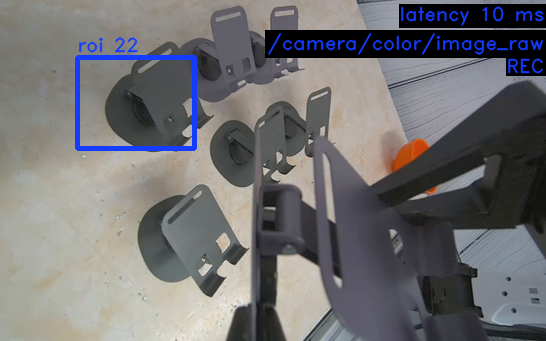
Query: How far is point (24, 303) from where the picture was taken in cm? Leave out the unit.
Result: 20.6
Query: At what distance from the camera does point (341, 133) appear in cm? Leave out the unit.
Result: 53.6
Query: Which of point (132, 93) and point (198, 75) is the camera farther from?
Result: point (198, 75)
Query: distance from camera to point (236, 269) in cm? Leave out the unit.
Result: 33.9
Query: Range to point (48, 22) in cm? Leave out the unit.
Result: 24.4
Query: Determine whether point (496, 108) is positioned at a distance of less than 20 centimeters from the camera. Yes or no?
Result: Yes.
